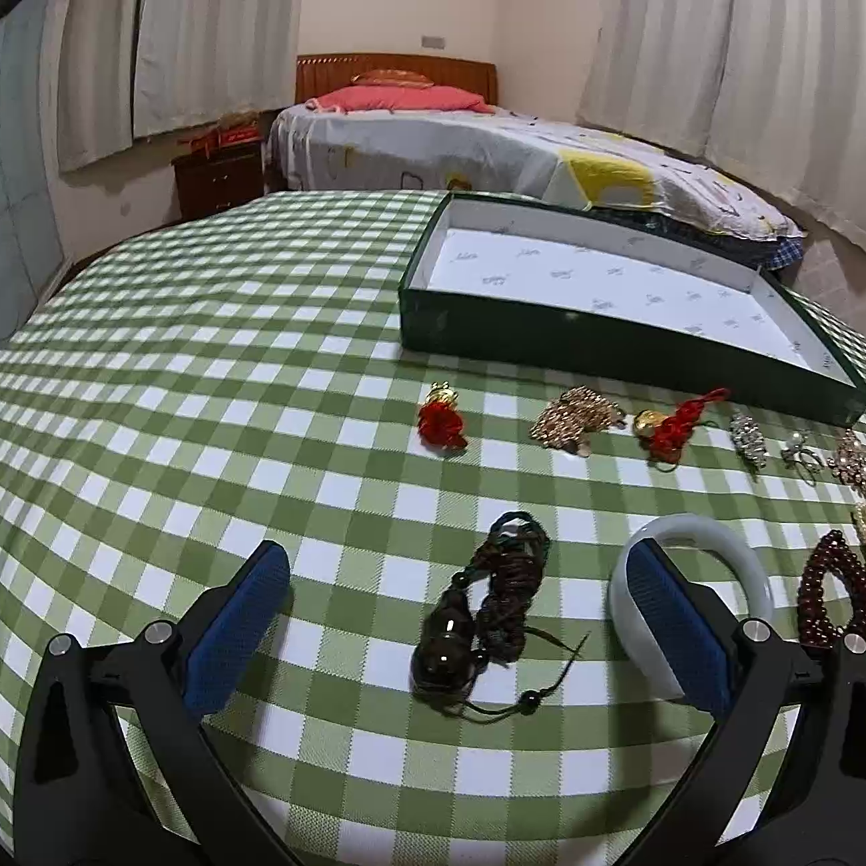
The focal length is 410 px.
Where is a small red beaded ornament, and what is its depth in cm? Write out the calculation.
Position in the image: (438, 419)
Edge pixels: (418, 421), (458, 413)
Size in pixels = sqrt((458 - 418)^2 + (421 - 413)^2) = 41 px
True size: about 1.6 cm
Depth = focal length * true size / size in pixels = 410 * 1.6 / 41 = 16.0 cm
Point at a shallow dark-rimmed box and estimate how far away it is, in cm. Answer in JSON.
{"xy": [516, 281], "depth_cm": 27.6}
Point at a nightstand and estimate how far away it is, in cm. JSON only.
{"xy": [227, 178], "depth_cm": 149.8}
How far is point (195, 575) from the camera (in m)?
0.113
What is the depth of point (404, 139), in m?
0.760
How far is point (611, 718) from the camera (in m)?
0.095
